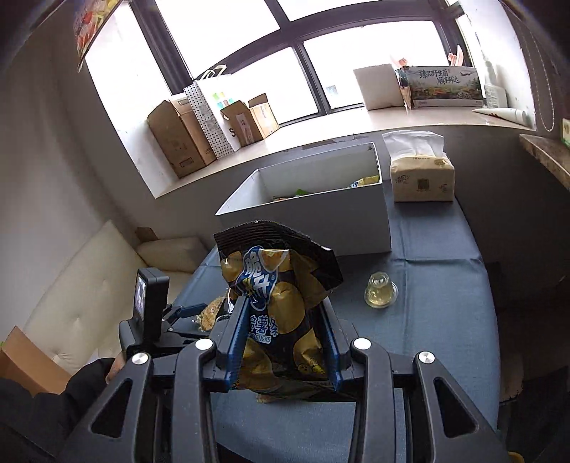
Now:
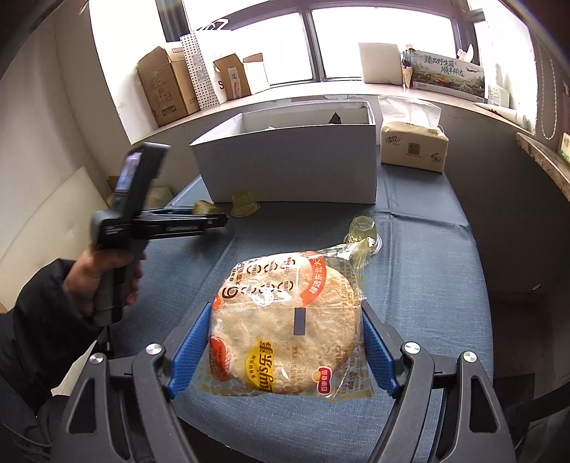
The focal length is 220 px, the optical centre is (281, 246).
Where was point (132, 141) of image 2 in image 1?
[155, 196]
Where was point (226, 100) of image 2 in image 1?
[240, 147]
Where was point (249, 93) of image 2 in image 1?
[261, 138]
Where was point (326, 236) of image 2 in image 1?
[349, 293]
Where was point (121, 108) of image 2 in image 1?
[140, 164]
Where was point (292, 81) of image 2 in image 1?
[299, 117]
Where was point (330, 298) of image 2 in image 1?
hidden
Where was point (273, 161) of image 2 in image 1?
[294, 226]
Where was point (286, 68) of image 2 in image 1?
[291, 105]
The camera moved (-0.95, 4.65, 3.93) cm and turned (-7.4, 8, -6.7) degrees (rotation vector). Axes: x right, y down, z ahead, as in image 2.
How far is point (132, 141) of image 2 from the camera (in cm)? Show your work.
In image 1: (155, 196)
Lens distortion: too large to triangulate
Depth ≈ 74.8 cm
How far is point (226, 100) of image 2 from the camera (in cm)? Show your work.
In image 1: (240, 147)
Lens distortion: too large to triangulate
Depth ≈ 79.5 cm
